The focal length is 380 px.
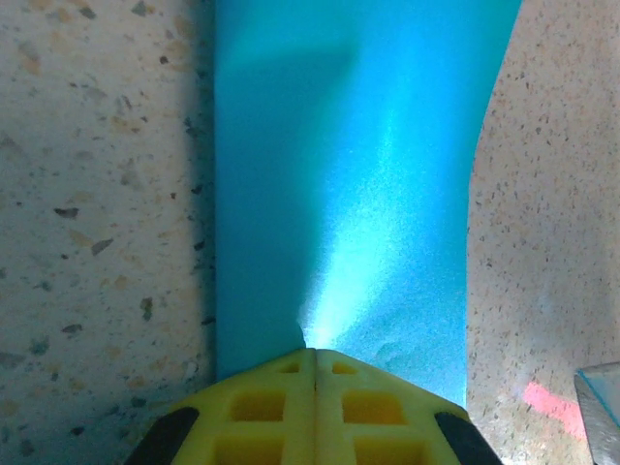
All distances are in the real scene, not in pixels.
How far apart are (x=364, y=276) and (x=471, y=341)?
2.67 inches

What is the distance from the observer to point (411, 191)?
0.364 ft

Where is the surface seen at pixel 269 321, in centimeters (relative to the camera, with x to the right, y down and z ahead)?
(-0.9, 2.0, 8.5)

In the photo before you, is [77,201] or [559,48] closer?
[77,201]

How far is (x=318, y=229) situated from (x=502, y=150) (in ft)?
0.31

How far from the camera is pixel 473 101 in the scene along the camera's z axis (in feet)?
0.41

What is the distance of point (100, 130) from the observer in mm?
63

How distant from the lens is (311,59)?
8.5 centimetres

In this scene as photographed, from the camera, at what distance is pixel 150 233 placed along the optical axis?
0.228ft

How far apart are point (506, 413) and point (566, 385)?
7.0 centimetres

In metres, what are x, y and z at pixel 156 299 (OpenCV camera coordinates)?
(-0.029, 0.013, 0.071)

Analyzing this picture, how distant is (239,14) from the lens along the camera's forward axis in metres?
0.07

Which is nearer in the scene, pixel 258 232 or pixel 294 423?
pixel 294 423

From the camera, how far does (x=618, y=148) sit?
227 mm

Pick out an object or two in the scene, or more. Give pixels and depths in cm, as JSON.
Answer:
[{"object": "speckled desk", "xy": [98, 194], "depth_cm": 6.4}, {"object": "cyan-blue paper sheet", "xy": [339, 174], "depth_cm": 9.4}]

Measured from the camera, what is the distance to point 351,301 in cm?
10.0

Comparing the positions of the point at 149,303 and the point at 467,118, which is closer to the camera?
the point at 149,303

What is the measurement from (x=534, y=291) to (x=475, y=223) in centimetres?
6.4
